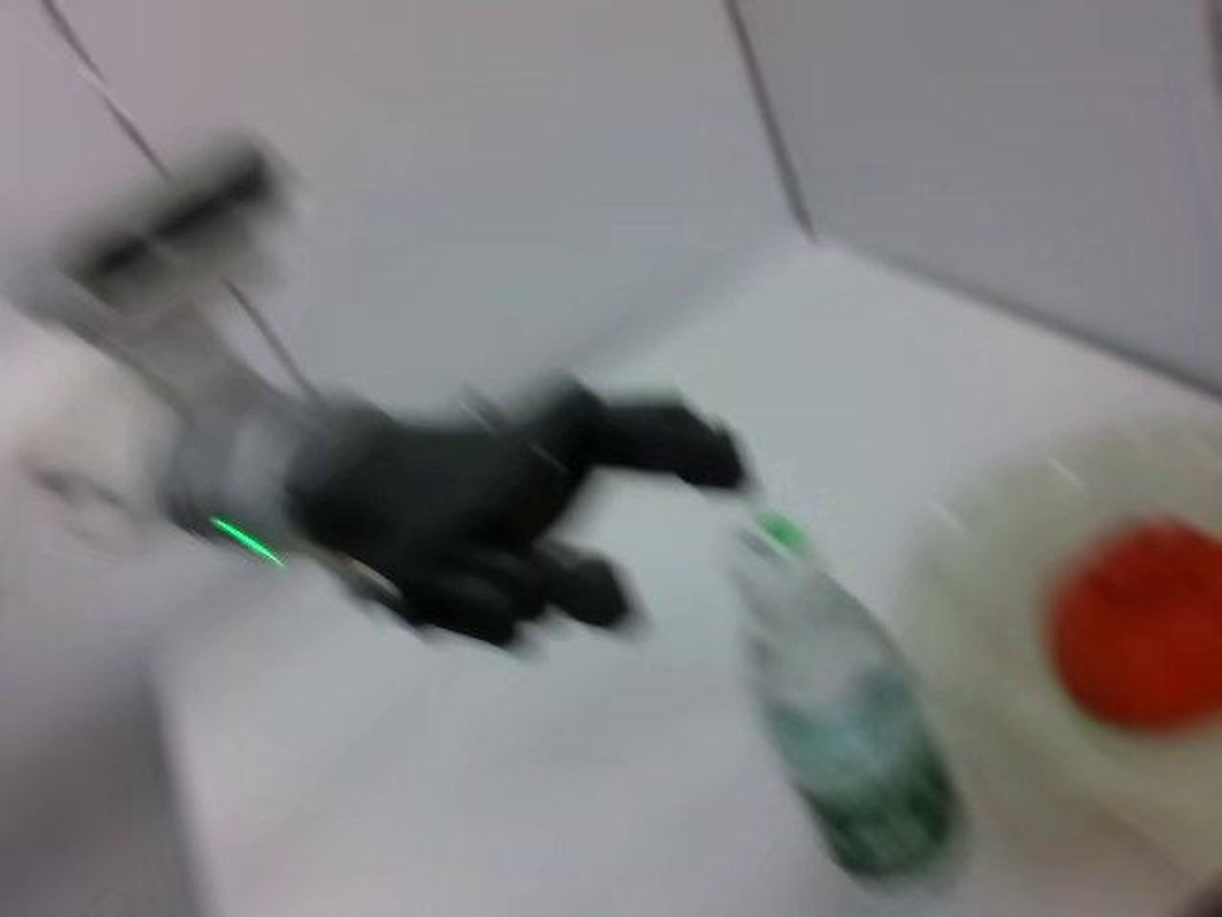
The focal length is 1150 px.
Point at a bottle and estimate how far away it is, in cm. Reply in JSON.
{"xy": [850, 755], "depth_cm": 41.6}
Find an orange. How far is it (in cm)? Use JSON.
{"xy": [1144, 619], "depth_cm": 47.1}
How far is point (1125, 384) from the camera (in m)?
0.678
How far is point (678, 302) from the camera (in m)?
0.940
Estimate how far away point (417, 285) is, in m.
0.852
